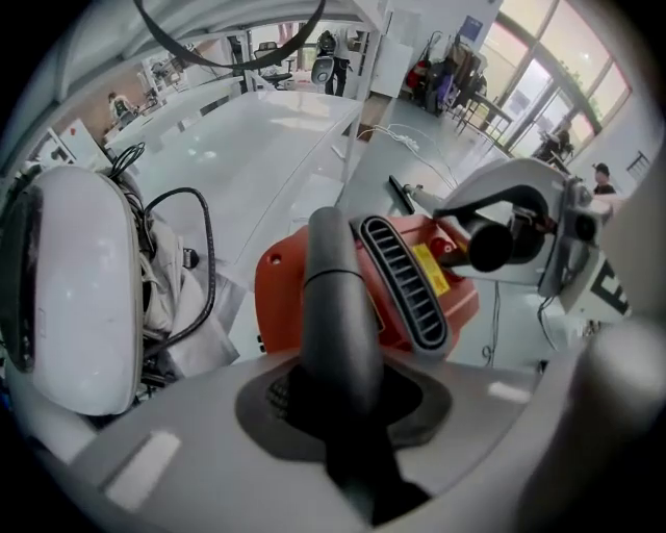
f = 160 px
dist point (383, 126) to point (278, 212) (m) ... 1.732
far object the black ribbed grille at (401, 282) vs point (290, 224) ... point (290, 224)
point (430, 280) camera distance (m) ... 0.150
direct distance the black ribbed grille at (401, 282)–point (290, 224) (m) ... 0.757
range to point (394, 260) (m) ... 0.103
